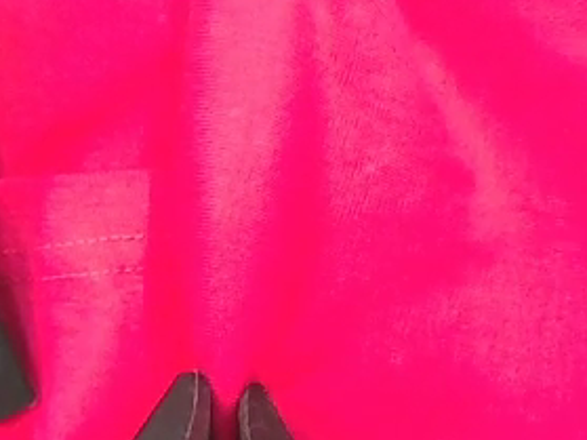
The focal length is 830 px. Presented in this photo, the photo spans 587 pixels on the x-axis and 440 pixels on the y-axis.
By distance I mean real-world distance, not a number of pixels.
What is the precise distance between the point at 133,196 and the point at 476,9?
8.0cm

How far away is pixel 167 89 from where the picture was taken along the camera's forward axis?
0.181m

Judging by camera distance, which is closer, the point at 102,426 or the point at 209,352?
the point at 209,352

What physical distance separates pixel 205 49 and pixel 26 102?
46 millimetres

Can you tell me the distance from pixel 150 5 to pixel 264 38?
38 millimetres

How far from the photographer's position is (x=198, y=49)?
0.510 ft

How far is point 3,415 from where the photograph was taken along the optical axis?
0.512ft

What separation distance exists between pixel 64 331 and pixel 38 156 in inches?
1.50

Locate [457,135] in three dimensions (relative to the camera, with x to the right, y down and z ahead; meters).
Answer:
(0.033, -0.017, 0.171)

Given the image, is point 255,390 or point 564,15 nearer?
point 255,390

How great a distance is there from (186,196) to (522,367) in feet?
0.243

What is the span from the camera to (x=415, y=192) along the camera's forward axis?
6.51 inches

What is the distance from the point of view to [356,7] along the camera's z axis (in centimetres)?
16.6

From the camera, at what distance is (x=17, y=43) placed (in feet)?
0.582

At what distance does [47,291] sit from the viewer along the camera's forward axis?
0.170 metres

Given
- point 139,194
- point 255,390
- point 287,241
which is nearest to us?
point 255,390

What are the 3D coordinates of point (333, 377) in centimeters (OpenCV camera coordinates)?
(0.8, 3.1, 16.1)

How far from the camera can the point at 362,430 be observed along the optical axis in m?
0.161

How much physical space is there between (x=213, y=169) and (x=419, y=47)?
0.054 meters

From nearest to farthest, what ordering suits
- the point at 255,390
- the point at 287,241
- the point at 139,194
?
the point at 255,390
the point at 287,241
the point at 139,194

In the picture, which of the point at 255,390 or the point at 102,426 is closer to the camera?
the point at 255,390

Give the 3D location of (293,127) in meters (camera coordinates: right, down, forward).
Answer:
(0.000, -0.017, 0.157)

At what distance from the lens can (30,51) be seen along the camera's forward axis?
17.8cm
